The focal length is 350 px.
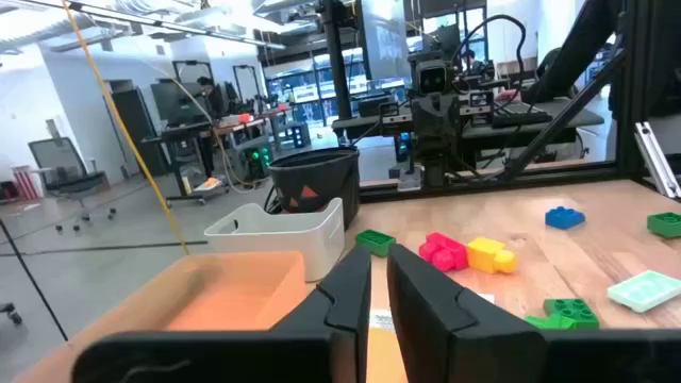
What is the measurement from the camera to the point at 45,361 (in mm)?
308

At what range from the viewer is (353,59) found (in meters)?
1.20

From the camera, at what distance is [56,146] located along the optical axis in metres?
4.19

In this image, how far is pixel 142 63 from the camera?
16.945 feet

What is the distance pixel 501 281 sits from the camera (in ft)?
1.35

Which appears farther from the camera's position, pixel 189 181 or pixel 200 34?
pixel 200 34

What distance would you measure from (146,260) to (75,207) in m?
2.83

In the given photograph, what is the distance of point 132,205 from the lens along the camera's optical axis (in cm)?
473.7

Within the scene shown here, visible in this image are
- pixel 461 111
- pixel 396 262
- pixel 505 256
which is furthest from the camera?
pixel 461 111

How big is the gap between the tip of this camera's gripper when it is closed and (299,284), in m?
0.31

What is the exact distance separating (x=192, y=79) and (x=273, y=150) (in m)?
1.53

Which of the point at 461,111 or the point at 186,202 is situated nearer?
the point at 461,111

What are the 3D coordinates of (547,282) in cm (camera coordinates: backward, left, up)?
(-39.6, -23.6, -10.1)

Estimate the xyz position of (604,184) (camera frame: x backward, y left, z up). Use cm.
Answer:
(-64.3, -49.3, 2.0)

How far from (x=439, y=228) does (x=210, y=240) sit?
0.37 meters

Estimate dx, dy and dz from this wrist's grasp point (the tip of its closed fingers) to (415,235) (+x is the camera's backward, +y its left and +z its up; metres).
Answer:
(-0.465, -0.110, -0.049)

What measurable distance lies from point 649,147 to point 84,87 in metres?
6.38

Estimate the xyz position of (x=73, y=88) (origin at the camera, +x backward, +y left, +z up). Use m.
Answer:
(-4.943, 3.903, 1.539)

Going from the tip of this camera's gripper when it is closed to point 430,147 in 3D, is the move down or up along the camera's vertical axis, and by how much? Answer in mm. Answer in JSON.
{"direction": "up", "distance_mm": 117}

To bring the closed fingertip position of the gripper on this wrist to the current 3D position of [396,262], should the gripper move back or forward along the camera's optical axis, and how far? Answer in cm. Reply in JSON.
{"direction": "back", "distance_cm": 1.9}

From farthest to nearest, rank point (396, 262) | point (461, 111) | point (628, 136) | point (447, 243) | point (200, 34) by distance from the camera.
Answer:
point (200, 34)
point (628, 136)
point (461, 111)
point (447, 243)
point (396, 262)

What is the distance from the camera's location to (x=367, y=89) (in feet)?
3.91

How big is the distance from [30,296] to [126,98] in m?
3.14

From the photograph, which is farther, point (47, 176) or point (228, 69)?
point (228, 69)

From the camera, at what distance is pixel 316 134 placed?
5.24 m

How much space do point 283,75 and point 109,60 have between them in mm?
2561

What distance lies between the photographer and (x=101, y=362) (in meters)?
0.04
